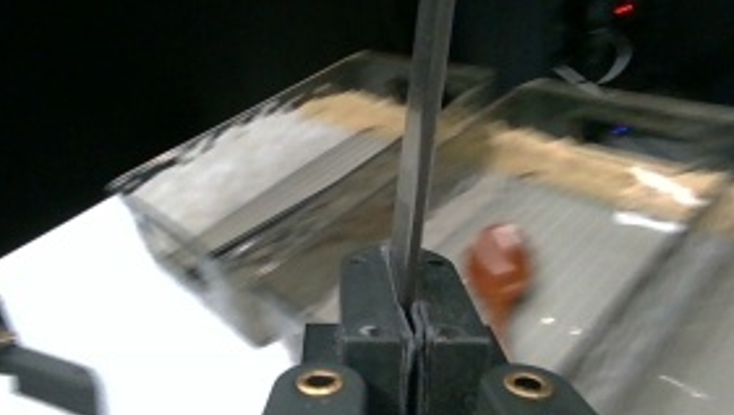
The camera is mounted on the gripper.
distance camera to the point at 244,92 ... 1.076 meters
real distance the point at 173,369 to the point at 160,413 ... 0.033 meters
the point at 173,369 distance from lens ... 0.350 meters
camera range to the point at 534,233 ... 0.398 meters
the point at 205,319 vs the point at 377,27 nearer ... The point at 205,319
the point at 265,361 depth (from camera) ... 0.342 meters
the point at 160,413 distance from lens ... 0.322 meters
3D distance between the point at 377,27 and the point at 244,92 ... 0.512 meters
